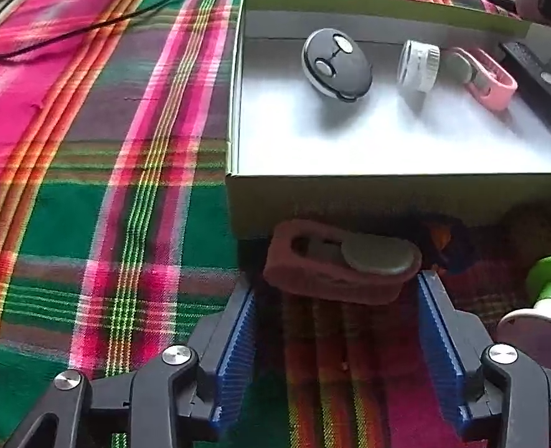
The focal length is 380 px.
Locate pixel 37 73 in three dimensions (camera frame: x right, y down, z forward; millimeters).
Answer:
(-160, -90, 203)

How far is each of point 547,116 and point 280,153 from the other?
0.162 m

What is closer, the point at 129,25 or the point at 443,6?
the point at 443,6

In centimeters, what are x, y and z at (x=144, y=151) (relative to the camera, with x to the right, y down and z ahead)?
(-6.1, -3.2, 16.7)

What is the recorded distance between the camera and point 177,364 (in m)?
0.081

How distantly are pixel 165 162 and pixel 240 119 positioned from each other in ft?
0.132

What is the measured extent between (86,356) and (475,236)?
15.8 cm

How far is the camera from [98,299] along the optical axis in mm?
129

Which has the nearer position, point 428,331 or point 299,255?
point 428,331

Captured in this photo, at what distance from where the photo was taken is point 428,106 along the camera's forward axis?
0.188m

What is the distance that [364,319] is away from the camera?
127 millimetres

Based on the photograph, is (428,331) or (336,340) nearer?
(428,331)

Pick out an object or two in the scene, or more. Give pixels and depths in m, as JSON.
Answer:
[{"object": "shallow green-and-white box", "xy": [438, 182], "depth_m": 0.117}, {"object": "white cylinder", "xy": [418, 66], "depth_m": 0.176}, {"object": "pink clip", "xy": [484, 76], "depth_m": 0.183}, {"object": "round black remote", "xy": [337, 64], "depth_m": 0.176}, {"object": "pale lid", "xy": [343, 260], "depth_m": 0.119}]

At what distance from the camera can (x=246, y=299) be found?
11.0cm

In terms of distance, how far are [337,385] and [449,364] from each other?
0.154 ft

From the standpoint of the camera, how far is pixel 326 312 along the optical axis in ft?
0.423

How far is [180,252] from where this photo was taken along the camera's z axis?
0.461 ft

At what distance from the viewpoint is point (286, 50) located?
211 millimetres
